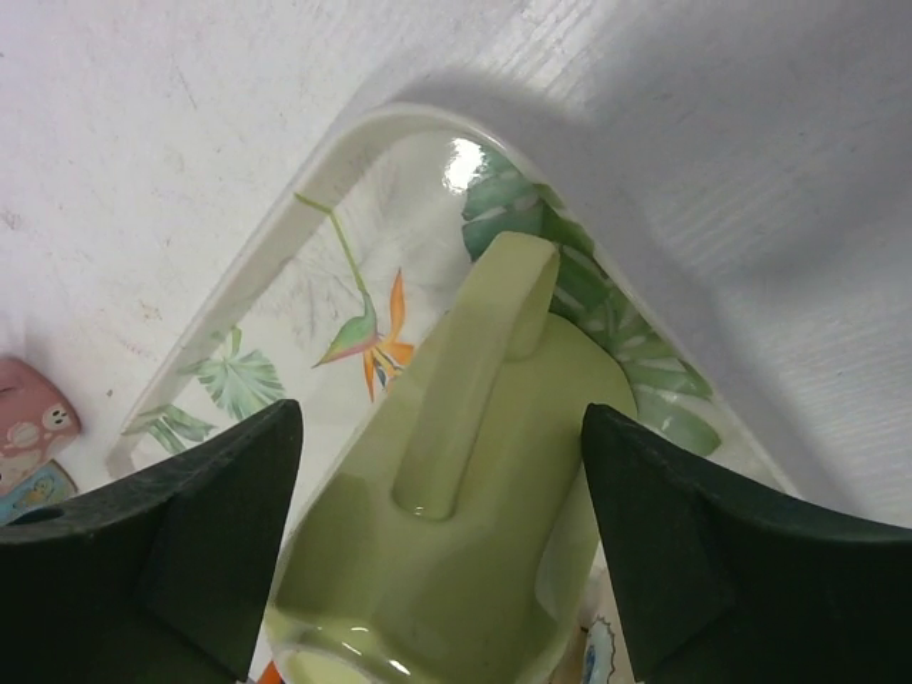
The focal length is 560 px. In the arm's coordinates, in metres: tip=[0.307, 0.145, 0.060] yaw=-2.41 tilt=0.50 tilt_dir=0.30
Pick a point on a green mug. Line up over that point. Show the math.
Green mug: at (435, 563)
Where the gripper would land: (442, 410)
Offset right in the picture ≈ 0.020 m
Offset up in the picture ≈ 0.002 m
Picture right, in the arm's axes = (cos(yaw), sin(yaw)) = (cos(-2.41), sin(-2.41)) = (-0.744, -0.668)
Picture up, in the arm's axes = (-sin(yaw), cos(yaw)) = (0.668, -0.744)
Move = offset right · picture right + offset up · picture up = 0.020 · (-0.744, -0.668) + 0.002 · (0.668, -0.744) = (-0.014, -0.015) m
Goal = tip + move = (0.307, 0.145) + (-0.014, -0.015) = (0.293, 0.130) m
Length of the move = √((-0.014)² + (-0.015)²) = 0.021 m
Already lined up (within 0.02 m)? 0.021 ≥ 0.02, so no
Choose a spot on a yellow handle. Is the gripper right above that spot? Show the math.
Yellow handle: at (499, 317)
Where the gripper would land: (442, 410)
Offset right in the picture ≈ 0.012 m
Offset up in the picture ≈ 0.031 m
Picture right, in the arm's axes = (cos(yaw), sin(yaw)) = (cos(-2.41), sin(-2.41)) = (-0.744, -0.668)
Picture up, in the arm's axes = (-sin(yaw), cos(yaw)) = (0.668, -0.744)
Move = offset right · picture right + offset up · picture up = 0.012 · (-0.744, -0.668) + 0.031 · (0.668, -0.744) = (0.012, -0.031) m
Goal = tip + move = (0.307, 0.145) + (0.012, -0.031) = (0.319, 0.114) m
Length of the move = √(0.012² + (-0.031)²) = 0.033 m
Lined up (within 0.02 m)? 0.033 ≥ 0.02, so no
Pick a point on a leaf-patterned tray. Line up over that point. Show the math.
Leaf-patterned tray: at (352, 267)
Where the gripper would land: (442, 410)
Offset right in the picture ≈ -0.063 m
Offset up in the picture ≈ 0.000 m
Picture right, in the arm's axes = (cos(yaw), sin(yaw)) = (cos(-2.41), sin(-2.41)) = (-0.744, -0.668)
Picture up, in the arm's axes = (-sin(yaw), cos(yaw)) = (0.668, -0.744)
Move = offset right · picture right + offset up · picture up = -0.063 · (-0.744, -0.668) + 0.000 · (0.668, -0.744) = (0.047, 0.042) m
Goal = tip + move = (0.307, 0.145) + (0.047, 0.042) = (0.354, 0.187) m
Length of the move = √(0.047² + 0.042²) = 0.063 m
Already lined up (within 0.02 m)? 0.063 ≥ 0.02, so no
